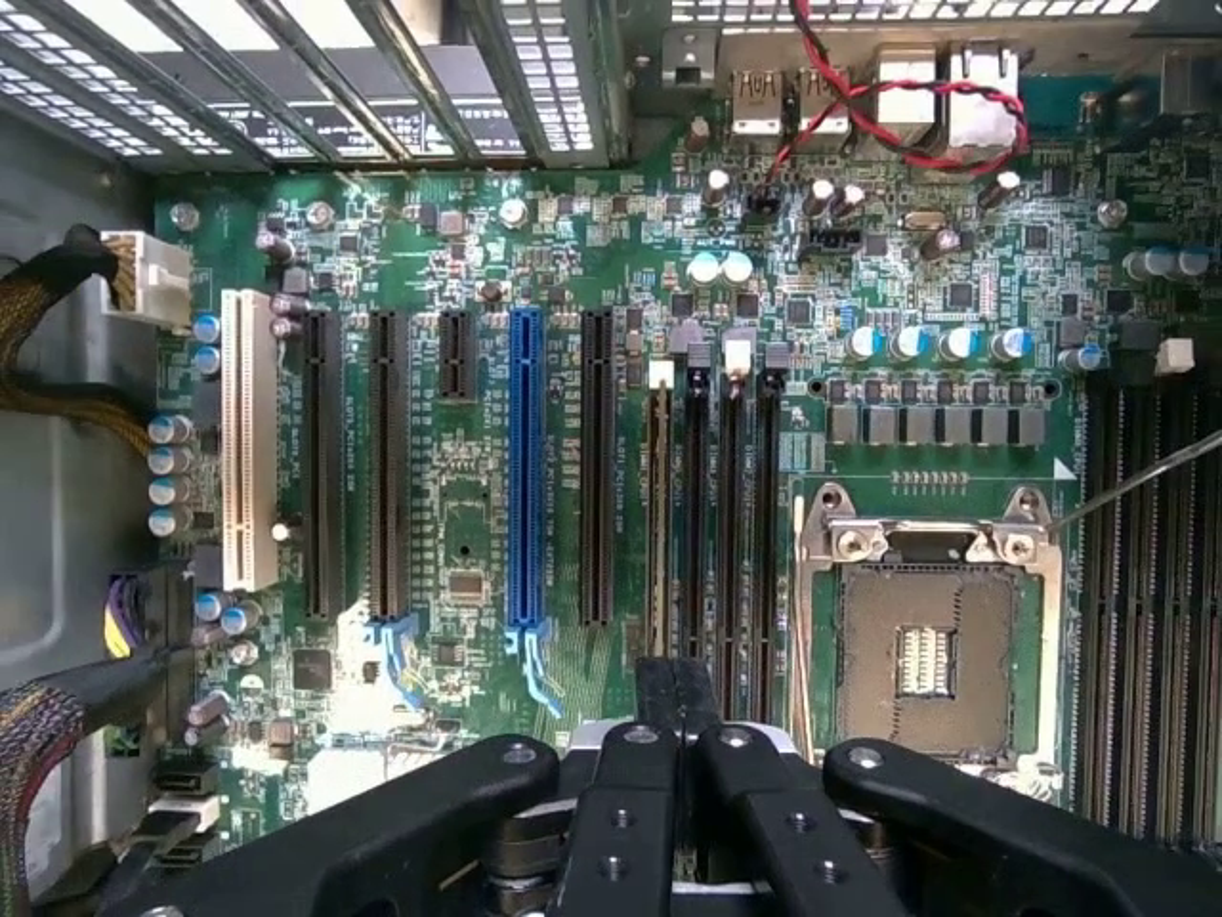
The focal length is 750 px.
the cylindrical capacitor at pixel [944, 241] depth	20.3cm
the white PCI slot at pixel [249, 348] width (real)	1.4cm
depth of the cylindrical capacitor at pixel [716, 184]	20.4cm
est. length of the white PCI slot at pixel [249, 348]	8.3cm
